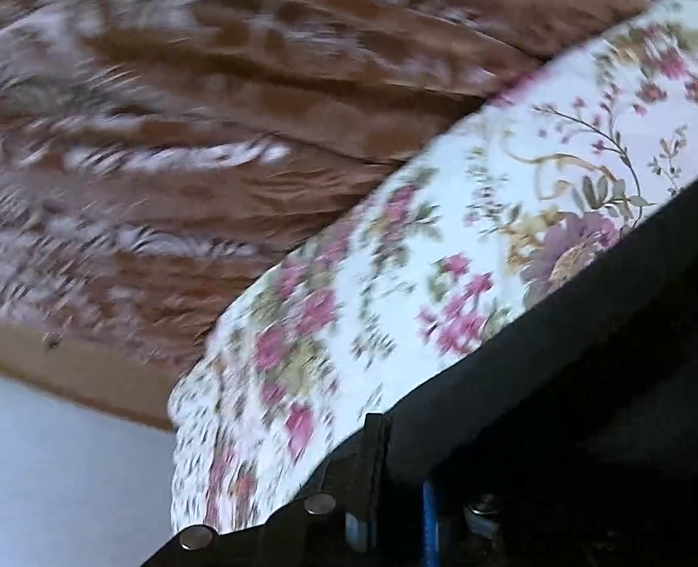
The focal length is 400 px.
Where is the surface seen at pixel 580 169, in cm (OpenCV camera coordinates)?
(12.9, -6.8, 19.5)

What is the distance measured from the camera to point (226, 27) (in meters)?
0.253

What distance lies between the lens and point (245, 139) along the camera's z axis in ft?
1.163

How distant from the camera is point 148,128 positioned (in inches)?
12.97

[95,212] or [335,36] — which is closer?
[335,36]

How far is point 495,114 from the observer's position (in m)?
0.286

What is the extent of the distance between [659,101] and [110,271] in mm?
639

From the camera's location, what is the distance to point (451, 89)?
0.316 metres

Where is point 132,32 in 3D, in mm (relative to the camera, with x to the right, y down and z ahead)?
(-174, -196, 234)

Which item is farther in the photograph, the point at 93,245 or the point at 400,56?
the point at 93,245

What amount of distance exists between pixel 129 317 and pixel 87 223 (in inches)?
8.69

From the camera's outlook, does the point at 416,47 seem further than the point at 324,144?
No

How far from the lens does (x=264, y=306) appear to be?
551 millimetres

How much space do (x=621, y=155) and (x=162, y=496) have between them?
1.866m

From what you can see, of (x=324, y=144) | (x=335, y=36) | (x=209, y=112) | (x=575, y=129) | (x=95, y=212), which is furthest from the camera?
(x=95, y=212)

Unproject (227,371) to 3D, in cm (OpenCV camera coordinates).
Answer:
(-19.7, 13.6, 61.5)

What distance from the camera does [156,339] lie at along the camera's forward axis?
70.0 cm

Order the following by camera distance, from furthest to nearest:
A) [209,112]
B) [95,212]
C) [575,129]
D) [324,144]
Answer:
[95,212], [324,144], [209,112], [575,129]

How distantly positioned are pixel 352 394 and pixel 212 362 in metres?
0.477

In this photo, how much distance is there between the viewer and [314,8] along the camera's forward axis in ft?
0.812

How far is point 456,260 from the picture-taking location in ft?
0.860

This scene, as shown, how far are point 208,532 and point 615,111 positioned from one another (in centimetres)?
26.6

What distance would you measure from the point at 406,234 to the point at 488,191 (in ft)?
0.277
